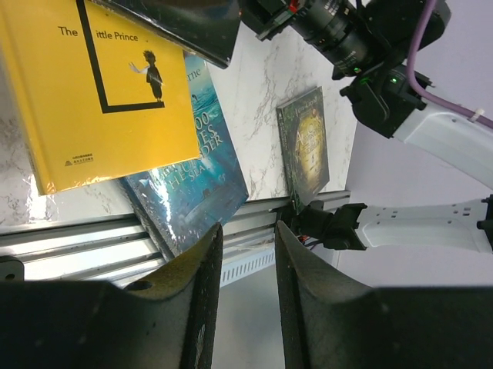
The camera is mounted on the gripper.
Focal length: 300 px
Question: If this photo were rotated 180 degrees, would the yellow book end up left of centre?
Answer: no

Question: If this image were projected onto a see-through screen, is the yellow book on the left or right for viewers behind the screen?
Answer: right

